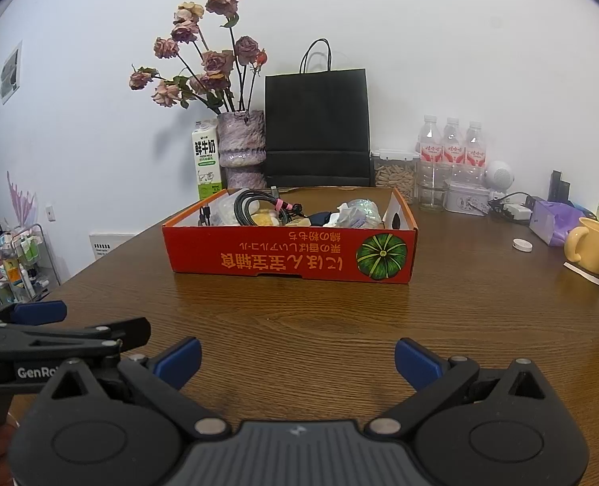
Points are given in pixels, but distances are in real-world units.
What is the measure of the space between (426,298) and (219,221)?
12.11 inches

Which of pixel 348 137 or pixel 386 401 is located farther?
pixel 348 137

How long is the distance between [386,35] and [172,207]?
0.893 metres

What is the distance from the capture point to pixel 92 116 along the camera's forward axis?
3.111 ft

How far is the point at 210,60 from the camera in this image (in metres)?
0.565

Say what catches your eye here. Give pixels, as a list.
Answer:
- coiled cable (254, 211)

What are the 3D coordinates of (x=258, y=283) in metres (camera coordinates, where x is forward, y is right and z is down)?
(0.370, -0.052, 0.051)

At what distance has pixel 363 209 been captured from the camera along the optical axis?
0.463m

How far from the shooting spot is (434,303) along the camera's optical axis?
0.307m

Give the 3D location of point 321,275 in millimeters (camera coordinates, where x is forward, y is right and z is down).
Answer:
(364, 27, 40)

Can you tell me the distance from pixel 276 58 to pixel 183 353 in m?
0.846

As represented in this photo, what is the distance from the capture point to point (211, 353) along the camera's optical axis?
252 mm

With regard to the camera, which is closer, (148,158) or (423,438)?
(423,438)

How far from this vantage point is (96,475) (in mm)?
30

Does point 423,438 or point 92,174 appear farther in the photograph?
point 92,174

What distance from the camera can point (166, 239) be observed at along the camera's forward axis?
0.387 m

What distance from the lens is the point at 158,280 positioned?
39.3cm

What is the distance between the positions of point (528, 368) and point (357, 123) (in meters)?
0.660
